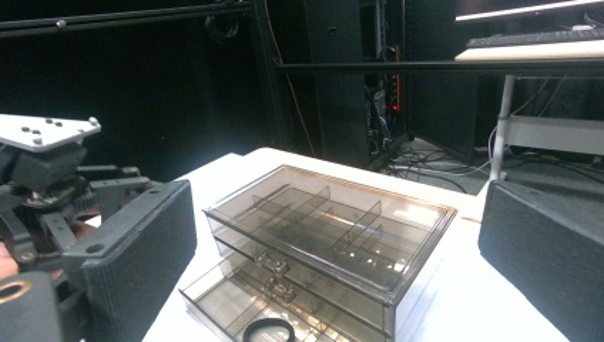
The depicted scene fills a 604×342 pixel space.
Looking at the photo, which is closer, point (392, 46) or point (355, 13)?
point (355, 13)

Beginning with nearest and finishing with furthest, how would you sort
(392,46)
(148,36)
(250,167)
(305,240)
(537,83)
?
(305,240) → (250,167) → (148,36) → (537,83) → (392,46)

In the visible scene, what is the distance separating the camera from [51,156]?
0.232 m

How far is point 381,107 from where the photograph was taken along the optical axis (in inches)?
78.63

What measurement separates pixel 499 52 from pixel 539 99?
86.8 cm

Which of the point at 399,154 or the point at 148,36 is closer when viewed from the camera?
the point at 148,36

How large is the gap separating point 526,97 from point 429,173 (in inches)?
26.29

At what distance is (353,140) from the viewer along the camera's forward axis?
6.028ft

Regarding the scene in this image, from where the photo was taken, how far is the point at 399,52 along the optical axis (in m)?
2.085

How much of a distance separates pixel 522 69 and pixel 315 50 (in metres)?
1.031

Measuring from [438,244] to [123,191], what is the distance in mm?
277

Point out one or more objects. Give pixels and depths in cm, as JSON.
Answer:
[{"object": "box", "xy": [328, 235], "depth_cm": 29.4}]

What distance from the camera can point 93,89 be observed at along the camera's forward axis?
41.33 inches

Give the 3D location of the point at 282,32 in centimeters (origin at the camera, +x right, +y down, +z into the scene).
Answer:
(-9.2, -71.4, 157.2)

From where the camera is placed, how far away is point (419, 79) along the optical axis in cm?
201.9

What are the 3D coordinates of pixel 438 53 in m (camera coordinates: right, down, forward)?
(0.845, -0.731, 1.894)

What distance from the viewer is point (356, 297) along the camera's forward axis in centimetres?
22.2

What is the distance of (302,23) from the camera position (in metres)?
1.625
